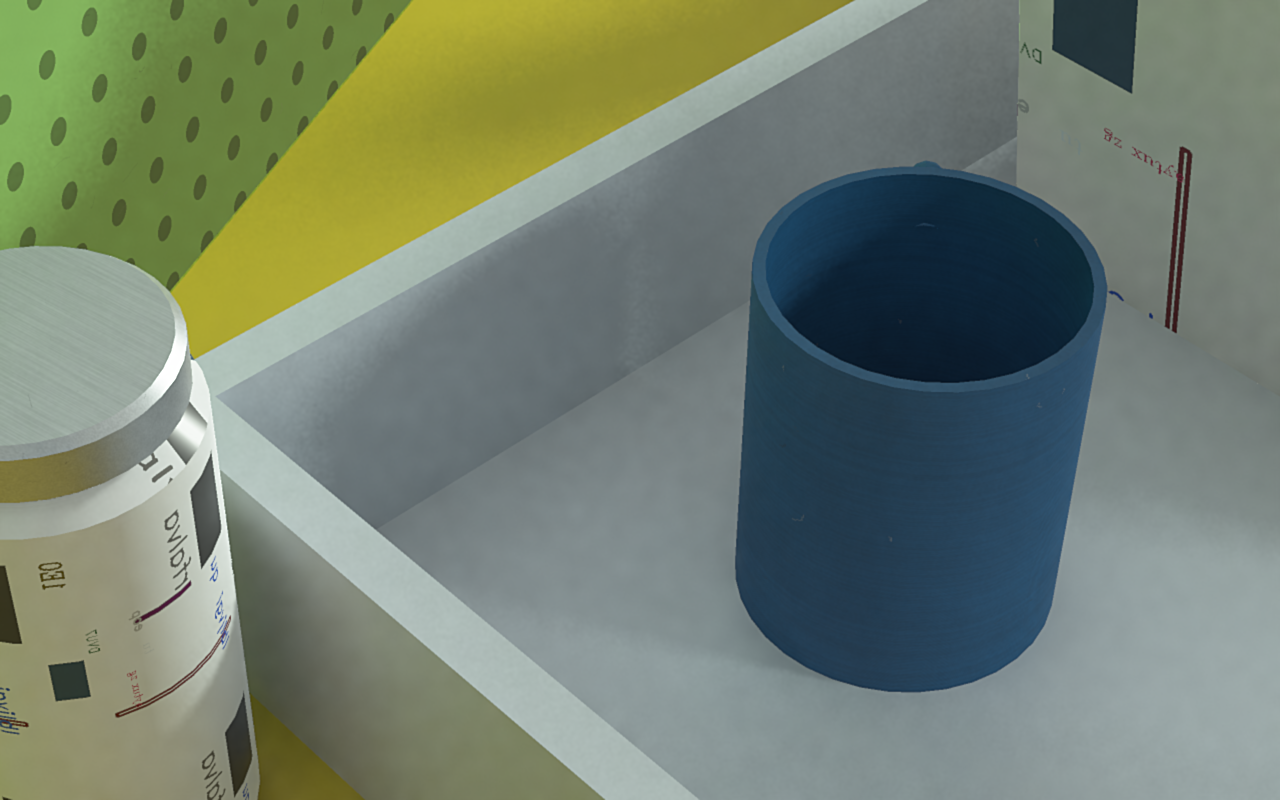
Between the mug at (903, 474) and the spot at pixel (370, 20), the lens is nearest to the mug at (903, 474).
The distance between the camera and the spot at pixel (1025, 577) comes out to 604 mm.
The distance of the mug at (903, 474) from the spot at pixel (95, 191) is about 449 mm.
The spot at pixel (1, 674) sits 510 mm from the camera.
